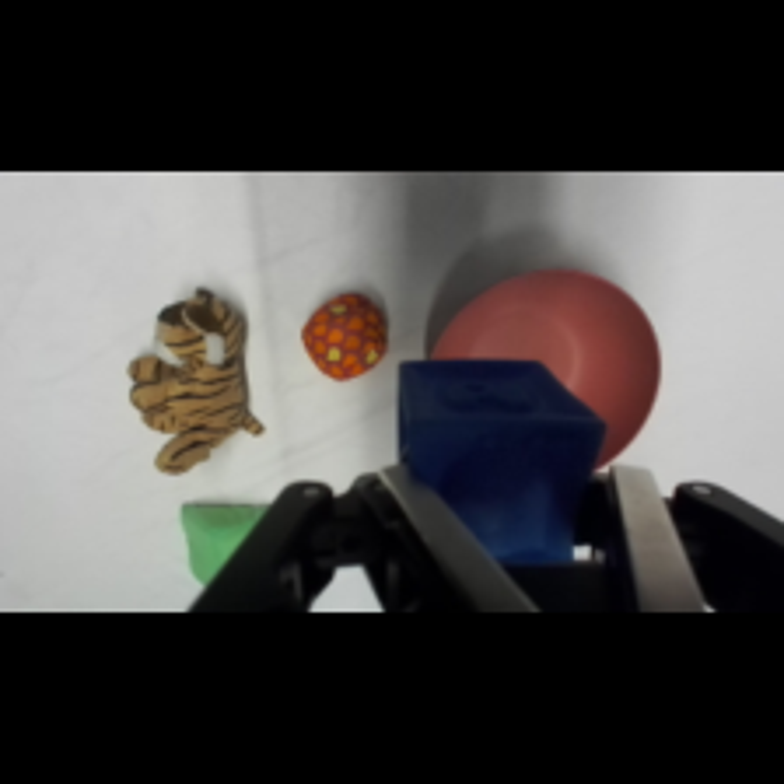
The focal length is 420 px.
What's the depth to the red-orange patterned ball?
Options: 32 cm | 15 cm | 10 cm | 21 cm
32 cm
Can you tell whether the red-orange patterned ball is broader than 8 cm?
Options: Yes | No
No
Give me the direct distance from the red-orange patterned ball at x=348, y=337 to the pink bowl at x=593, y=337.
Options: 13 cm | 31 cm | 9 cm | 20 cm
20 cm
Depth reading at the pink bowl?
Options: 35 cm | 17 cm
35 cm
